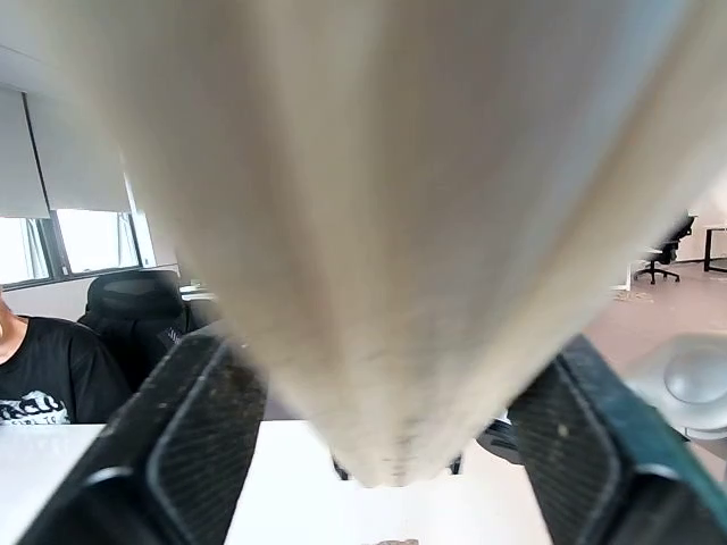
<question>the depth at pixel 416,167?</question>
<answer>about 3.9 centimeters</answer>
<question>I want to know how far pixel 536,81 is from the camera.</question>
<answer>about 3.5 centimeters</answer>
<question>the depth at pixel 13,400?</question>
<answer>about 80.6 centimeters</answer>
